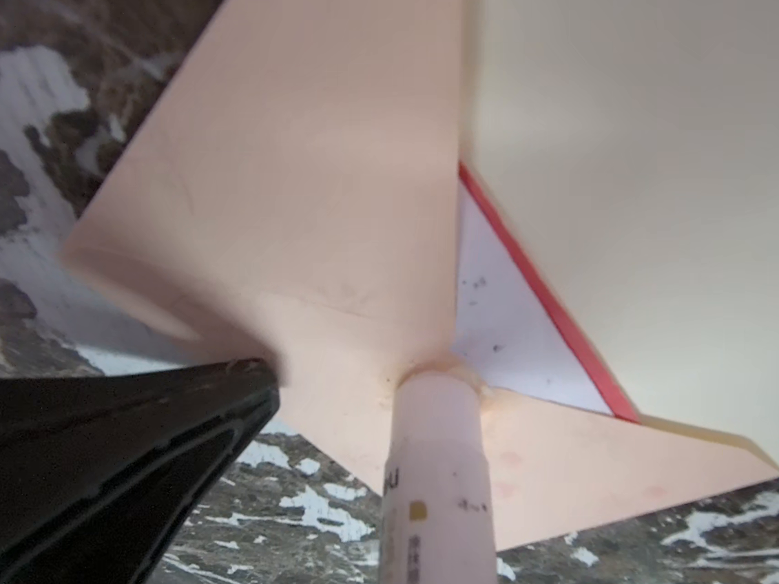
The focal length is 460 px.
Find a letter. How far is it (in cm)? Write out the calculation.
Pixel: (513, 318)
Opposite edges: (460, 357), (551, 293)
Span in pixels = sqrt((551 - 460)^2 + (357 - 293)^2) = 111 px
Physical span: about 2.7 cm
Distance from the camera = focal length * physical span / span in pixels = 460 * 2.7 / 111 = 11.2 cm
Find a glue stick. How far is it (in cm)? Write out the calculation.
Pixel: (437, 482)
Opposite edges: (380, 553), (495, 553)
Span in pixels = 495 - 380 = 115 px
Physical span: about 2.3 cm
Distance from the camera = focal length * physical span / span in pixels = 460 * 2.3 / 115 = 9.2 cm
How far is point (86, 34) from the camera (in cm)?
7.8
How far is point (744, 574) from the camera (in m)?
0.171
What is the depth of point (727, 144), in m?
0.077
